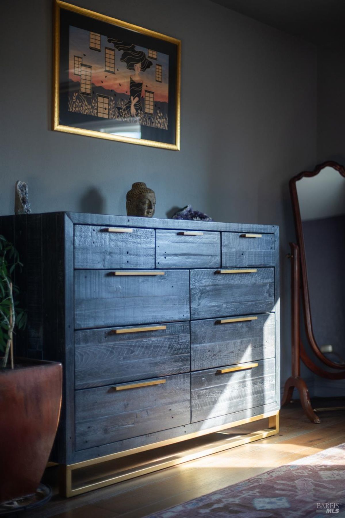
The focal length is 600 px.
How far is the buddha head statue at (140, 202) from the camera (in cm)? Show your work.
Edge pixels: (140, 182), (140, 217)
True span: about 17.2 cm
Span in the image = 217 - 182 = 35 px
Depth = focal length * true span / span in the image = 600 * 17.2 / 35 = 294.9 cm
